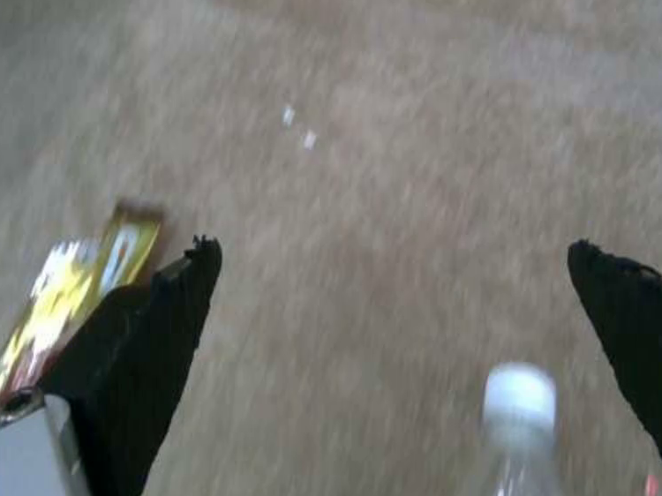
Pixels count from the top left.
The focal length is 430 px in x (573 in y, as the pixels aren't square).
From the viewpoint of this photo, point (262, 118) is 13.7 inches away.
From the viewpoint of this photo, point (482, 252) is 10.4 inches away.
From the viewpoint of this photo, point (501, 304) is 9.7 inches away.
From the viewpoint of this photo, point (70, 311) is 11.4 inches away.
